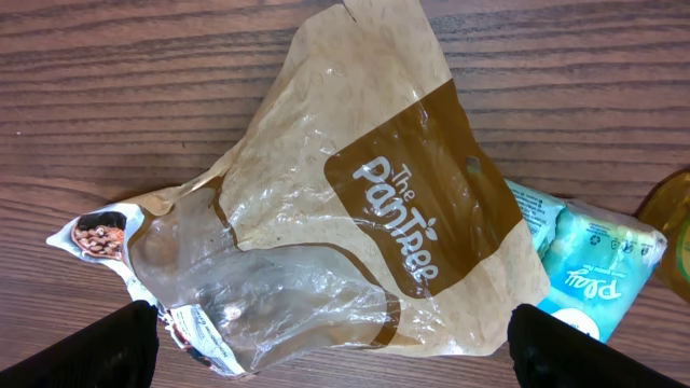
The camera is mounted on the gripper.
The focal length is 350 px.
please estimate depth for the spot at [17, 333]
(A) 0.241 m
(B) 0.386 m
=> (A) 0.241 m
Distance of the spot at [73, 161] from the lens?
(A) 0.095 m
(B) 0.196 m
=> (B) 0.196 m
From where this photo was taken, how far away is the spot at [49, 286]?
(A) 0.112 m
(B) 0.055 m
(C) 0.226 m
=> (C) 0.226 m
Does the camera see the spot at [445, 328] from a shorter distance than the spot at [104, 235]?
(A) Yes
(B) No
=> (A) Yes
Estimate depth: the spot at [375, 154].
(A) 0.124 m
(B) 0.073 m
=> (A) 0.124 m
How far away does the spot at [435, 312] sit from the point where this was shot?
(A) 0.144 m
(B) 0.312 m
=> (A) 0.144 m
Please determine how far apart the spot at [104, 235] and the spot at [445, 328] are.
(A) 1.500 m
(B) 0.180 m
(C) 0.740 m
(D) 0.365 m
=> (B) 0.180 m
